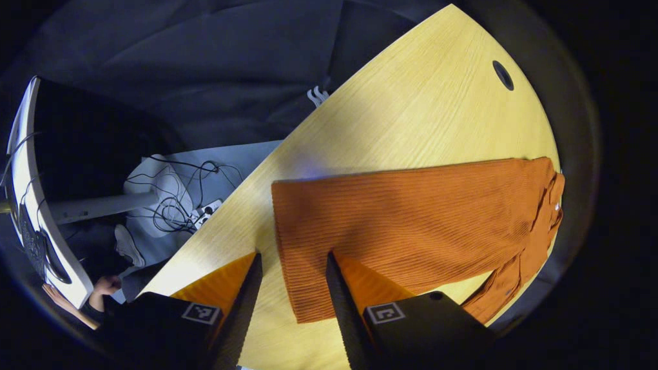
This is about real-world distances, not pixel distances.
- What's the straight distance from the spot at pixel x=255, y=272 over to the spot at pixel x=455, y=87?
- 252 mm
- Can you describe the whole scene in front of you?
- A rust-orange ribbed garment lies on a light wooden table, with my two gripper fingers, which have orange parts and black-and-white markers, at the bottom of the view. To the left, beyond the table's edge, there is a monitor, a tangle of dark cables and part of a person. Dark material fills much of the background.
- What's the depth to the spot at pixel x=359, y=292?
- 93 mm
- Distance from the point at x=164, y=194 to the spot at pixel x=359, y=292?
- 986 mm
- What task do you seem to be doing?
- Handling a garment, possibly folding it
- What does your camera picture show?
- It shows my gripper over a light wooden table with a rust-orange ribbed garment on it, and a monitor and cables off to the left.
